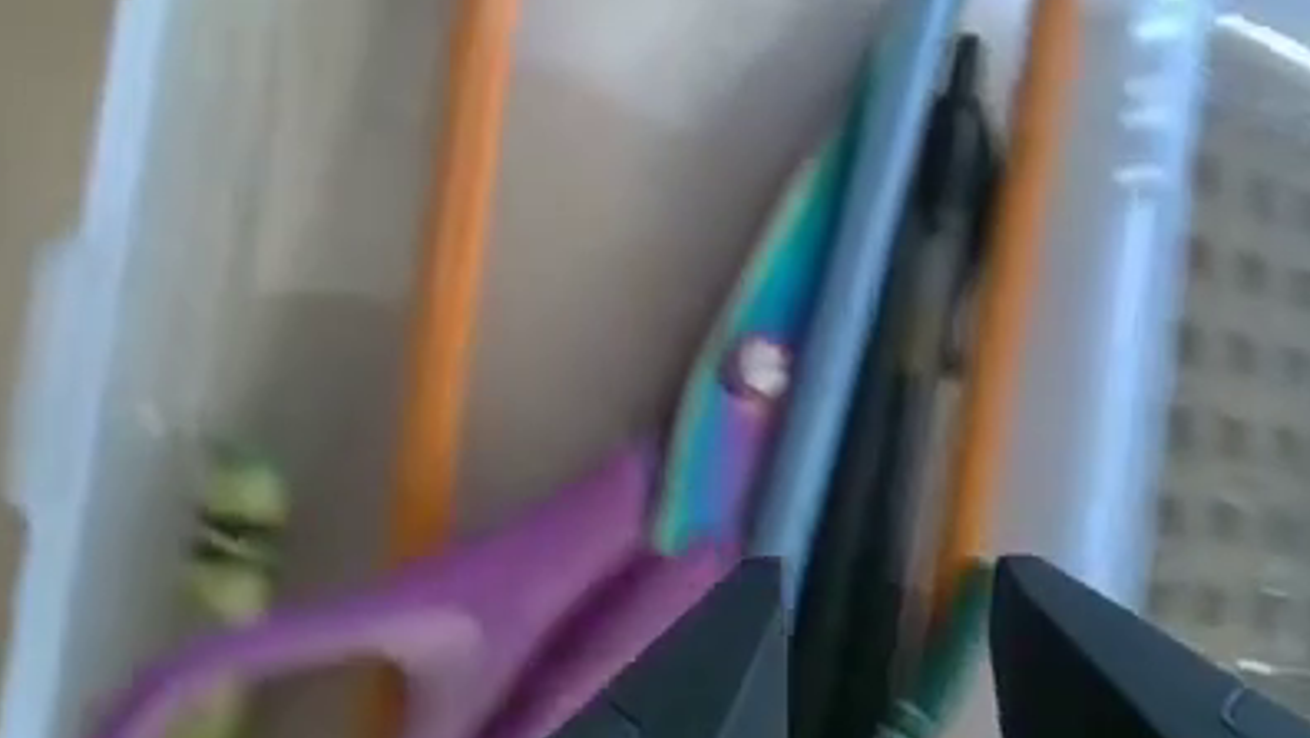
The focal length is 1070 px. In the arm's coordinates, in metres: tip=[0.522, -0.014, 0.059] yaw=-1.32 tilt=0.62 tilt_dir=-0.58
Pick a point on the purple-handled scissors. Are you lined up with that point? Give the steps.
Purple-handled scissors: pixel (514, 620)
Spot straight below the gripper: (669, 552)
Error right in the picture ~ -0.028 m
Error up in the picture ~ -0.006 m
Picture right, in the arm's axes = (cos(yaw), sin(yaw)) = (cos(-1.32), sin(-1.32)) = (0.248, -0.969)
Picture up, in the arm's axes = (-sin(yaw), cos(yaw)) = (0.969, 0.248)
Move = error right * picture right + error up * picture up = -0.028 * (0.248, -0.969) + (-0.006) * (0.969, 0.248) = (-0.013, 0.026) m
Target = tip + move = (0.522, -0.014) + (-0.013, 0.026) = (0.509, 0.012) m
Length of the move = sqrt((-0.013)**2 + 0.026**2) = 0.029 m
Lined up (within 0.02 m)? 0.029 >= 0.02, so no
